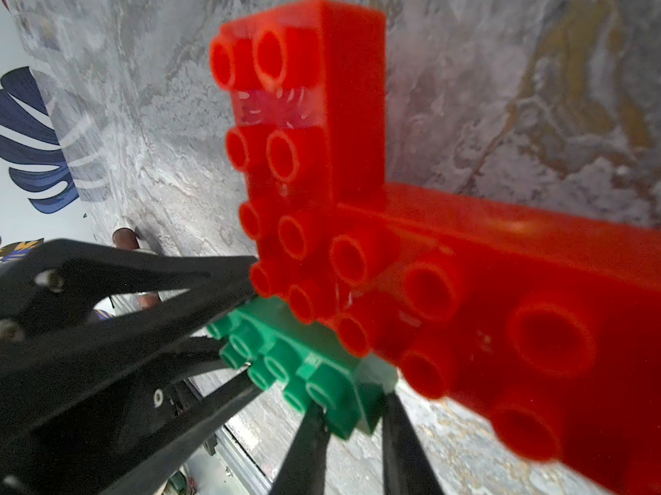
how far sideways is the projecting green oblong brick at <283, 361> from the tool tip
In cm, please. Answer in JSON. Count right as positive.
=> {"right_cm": -2.3}
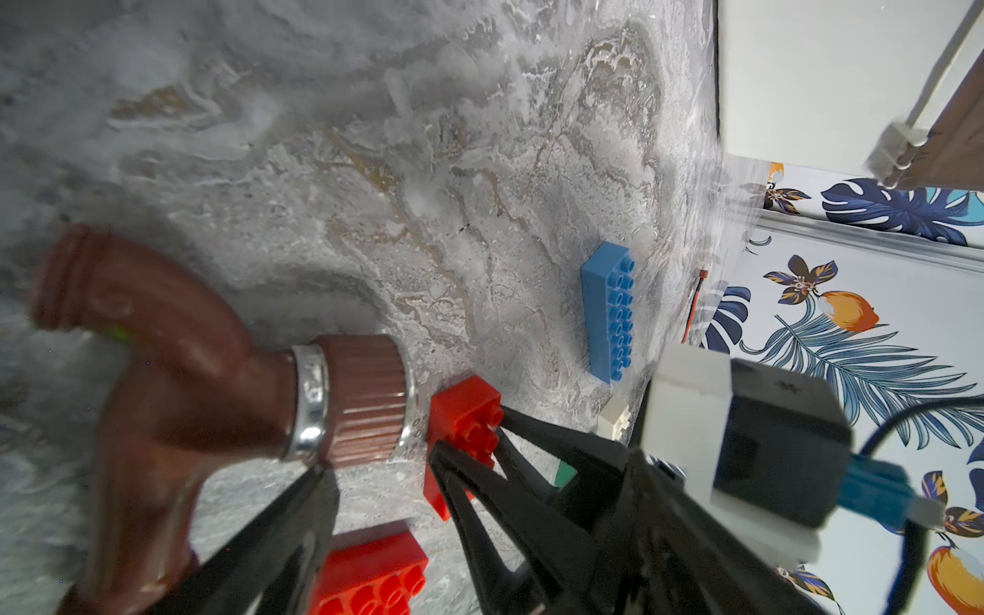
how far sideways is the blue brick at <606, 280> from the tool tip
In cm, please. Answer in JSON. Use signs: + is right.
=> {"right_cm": 8.0}
